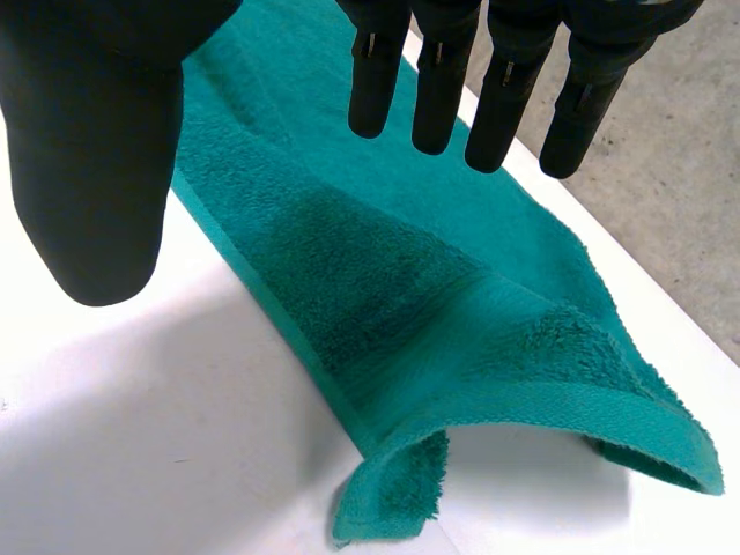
How far does pixel (267, 495) lie from the point of view of this shot in cm? -> 14.2cm.
What depth would a depth sensor at the camera report for pixel (367, 446) in cm? -> 17.0cm.
Pixel (36, 357) is how far from the camera in cm? -> 13.0cm.
Straight-line distance, pixel (623, 110) to pixel (377, 494) in cm? -> 58.9cm.
What depth would a depth sensor at the camera report for pixel (106, 345) in cm? -> 14.2cm.
How far away does pixel (688, 161) sit from the point where this was shot in cm? -> 53.6cm.
